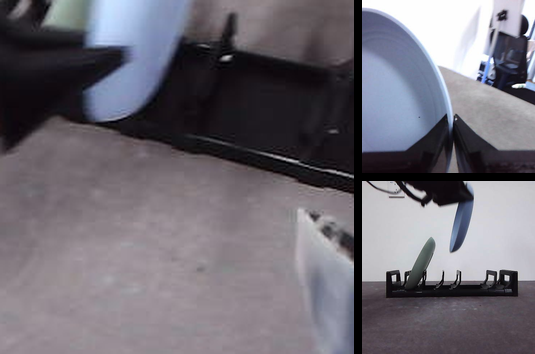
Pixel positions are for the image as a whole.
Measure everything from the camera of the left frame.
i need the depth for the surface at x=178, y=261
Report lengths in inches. I'd estimate 23.6 inches.
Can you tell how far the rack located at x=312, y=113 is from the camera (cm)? Roughly 64.2 centimeters from the viewpoint.
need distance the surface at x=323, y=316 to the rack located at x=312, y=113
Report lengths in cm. Around 53.1 centimeters.
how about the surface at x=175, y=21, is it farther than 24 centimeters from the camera Yes.
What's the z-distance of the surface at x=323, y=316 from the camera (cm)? About 12.6 centimeters.
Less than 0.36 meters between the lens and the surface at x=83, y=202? No.
